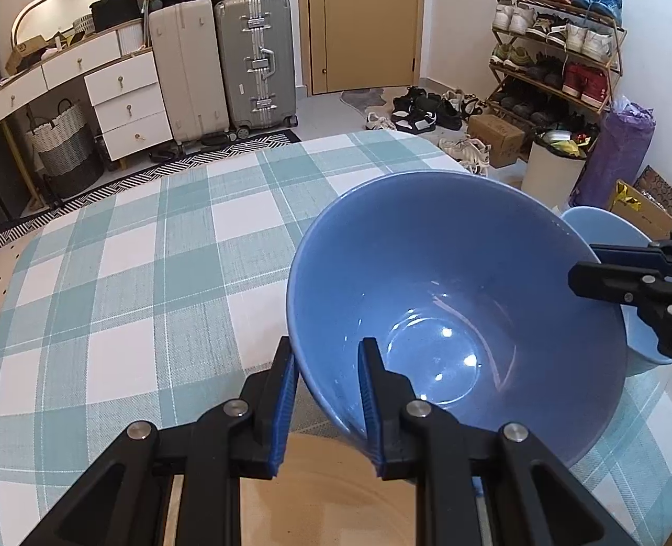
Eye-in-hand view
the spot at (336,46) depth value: 221 centimetres
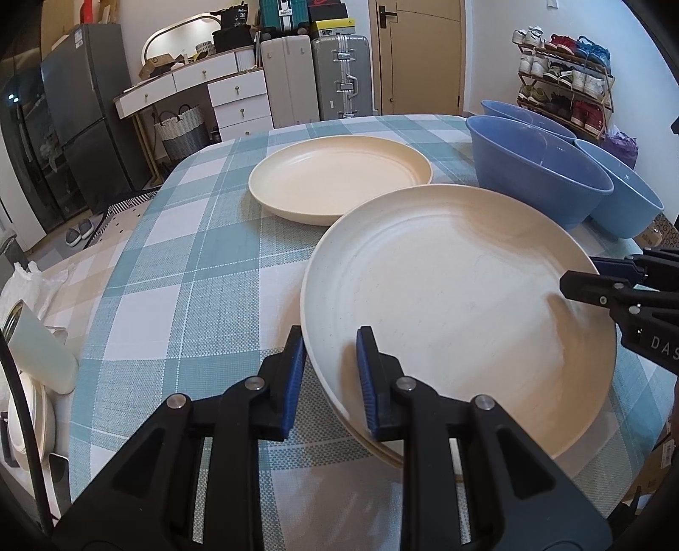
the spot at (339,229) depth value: 18 centimetres
